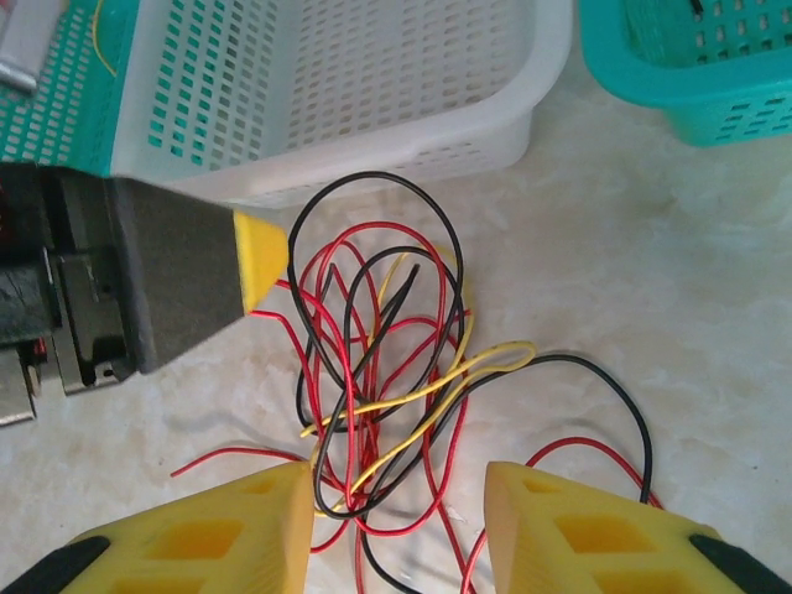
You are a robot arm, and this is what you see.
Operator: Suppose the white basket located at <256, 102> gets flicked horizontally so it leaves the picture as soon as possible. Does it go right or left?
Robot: left
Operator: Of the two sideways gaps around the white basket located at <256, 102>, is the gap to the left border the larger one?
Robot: no
